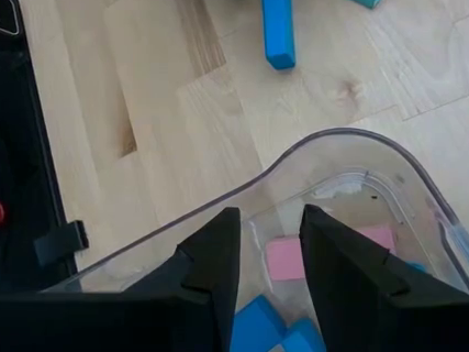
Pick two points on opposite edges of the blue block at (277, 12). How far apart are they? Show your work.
Physical size: about 1.9 cm
Edges: (263, 14), (291, 12)
Apparent size = sqrt((291 - 263)^2 + (14 - 12)^2) = 28 px
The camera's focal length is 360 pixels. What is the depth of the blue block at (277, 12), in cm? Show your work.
Distance from the camera = focal length * physical size / apparent size = 360 * 1.9 / 28 = 24.4 cm
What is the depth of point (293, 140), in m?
0.242
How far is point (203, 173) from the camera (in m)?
0.265
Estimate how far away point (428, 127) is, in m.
0.211
